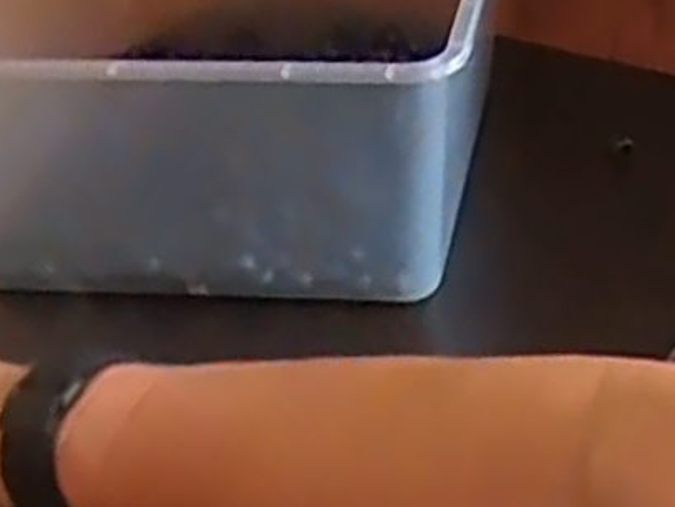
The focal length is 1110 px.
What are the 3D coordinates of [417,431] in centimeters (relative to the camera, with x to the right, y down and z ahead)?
(2.5, 5.6, 35.1)

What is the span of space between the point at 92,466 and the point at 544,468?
15.8cm

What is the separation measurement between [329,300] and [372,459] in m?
0.221

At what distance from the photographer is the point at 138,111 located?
62.3 centimetres

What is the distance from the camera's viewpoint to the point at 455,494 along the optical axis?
0.345 metres

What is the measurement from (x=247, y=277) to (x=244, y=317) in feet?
0.107

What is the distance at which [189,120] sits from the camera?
2.020ft

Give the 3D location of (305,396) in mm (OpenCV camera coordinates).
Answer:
(-10, 48, 375)

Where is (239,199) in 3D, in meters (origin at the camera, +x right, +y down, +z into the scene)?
(-0.051, -0.029, 0.607)

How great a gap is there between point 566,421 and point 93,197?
0.366 m

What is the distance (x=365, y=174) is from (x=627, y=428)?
291mm

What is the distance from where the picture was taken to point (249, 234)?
598 mm

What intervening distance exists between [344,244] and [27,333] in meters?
0.179

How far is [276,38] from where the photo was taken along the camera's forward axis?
87.5 centimetres

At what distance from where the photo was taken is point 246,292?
1.923 feet

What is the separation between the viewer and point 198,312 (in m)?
0.617

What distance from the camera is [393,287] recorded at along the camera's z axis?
56.3 cm

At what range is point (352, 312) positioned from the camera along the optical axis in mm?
580
